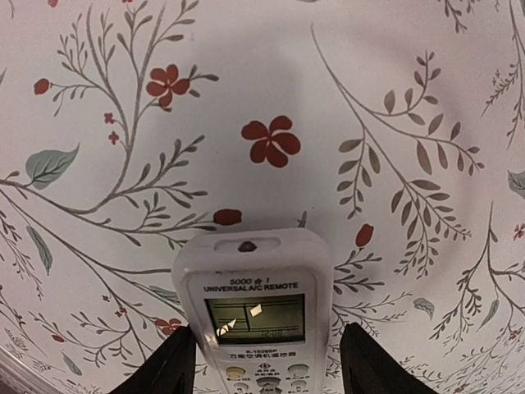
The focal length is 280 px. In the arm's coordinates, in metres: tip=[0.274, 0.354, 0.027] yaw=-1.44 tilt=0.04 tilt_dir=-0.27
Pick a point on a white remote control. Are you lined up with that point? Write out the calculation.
White remote control: pixel (254, 290)
Going straight down, the gripper lands at: (267, 340)
Error right in the picture ≈ -0.003 m
Error up in the picture ≈ 0.030 m
Picture right, in the arm's axes = (cos(yaw), sin(yaw)) = (cos(-1.44), sin(-1.44)) = (0.130, -0.991)
Picture up, in the arm's axes = (-sin(yaw), cos(yaw)) = (0.991, 0.130)
Move = error right × picture right + error up × picture up = -0.003 × (0.130, -0.991) + 0.030 × (0.991, 0.130) = (0.029, 0.007) m
New position = tip + move = (0.274, 0.354) + (0.029, 0.007) = (0.303, 0.361) m
Distance to move = √(0.029² + 0.007²) = 0.030 m
Lined up (within 0.02 m)? 0.030 ≥ 0.02, so no
